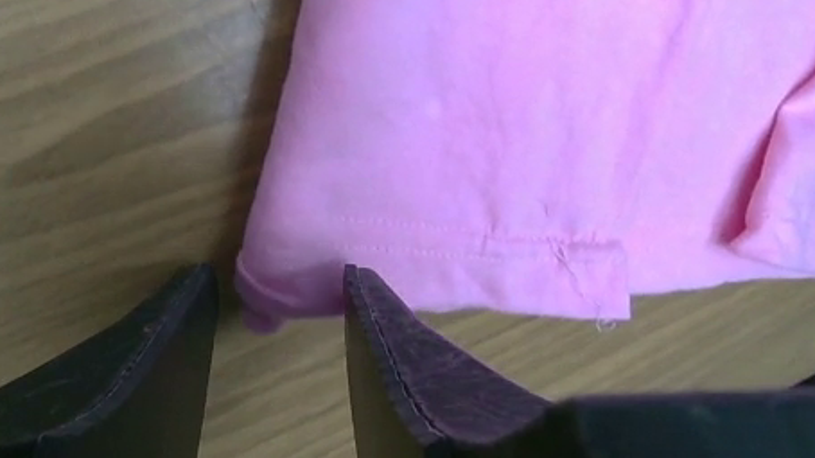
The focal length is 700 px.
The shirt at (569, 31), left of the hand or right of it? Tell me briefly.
Right, as far as I can tell.
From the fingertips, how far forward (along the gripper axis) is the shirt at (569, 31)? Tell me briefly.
Around 46 mm to go.
